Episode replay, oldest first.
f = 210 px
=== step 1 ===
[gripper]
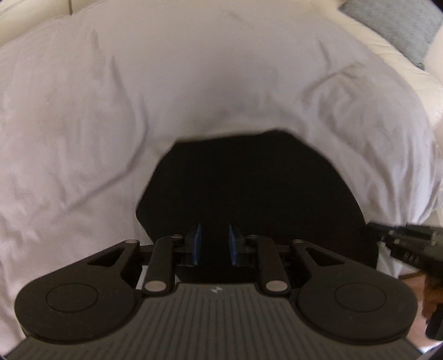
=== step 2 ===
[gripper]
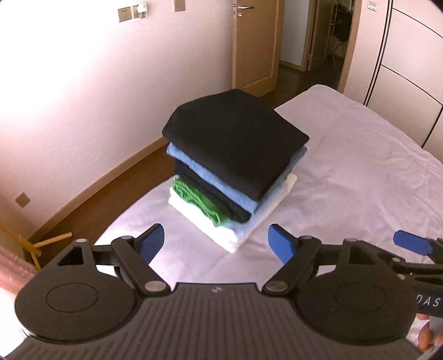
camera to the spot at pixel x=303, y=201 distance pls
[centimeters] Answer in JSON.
{"value_cm": 55.8}
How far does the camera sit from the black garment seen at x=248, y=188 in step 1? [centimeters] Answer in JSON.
{"value_cm": 18.3}
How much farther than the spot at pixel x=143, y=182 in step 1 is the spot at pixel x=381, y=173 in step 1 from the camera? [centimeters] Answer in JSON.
{"value_cm": 4.2}
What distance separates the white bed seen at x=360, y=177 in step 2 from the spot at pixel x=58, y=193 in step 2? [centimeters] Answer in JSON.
{"value_cm": 160.5}
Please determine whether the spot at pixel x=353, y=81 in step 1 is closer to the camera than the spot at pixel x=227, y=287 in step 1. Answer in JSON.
{"value": false}
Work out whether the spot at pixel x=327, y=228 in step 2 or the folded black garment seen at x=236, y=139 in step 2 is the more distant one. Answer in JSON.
{"value": "spot at pixel x=327, y=228 in step 2"}
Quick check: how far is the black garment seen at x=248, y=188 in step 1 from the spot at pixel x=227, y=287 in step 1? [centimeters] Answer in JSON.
{"value_cm": 12.9}
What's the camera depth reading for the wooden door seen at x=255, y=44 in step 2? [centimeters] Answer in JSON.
{"value_cm": 165.9}
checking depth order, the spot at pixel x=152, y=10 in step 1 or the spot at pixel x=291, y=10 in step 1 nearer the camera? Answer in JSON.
{"value": "spot at pixel x=152, y=10 in step 1"}
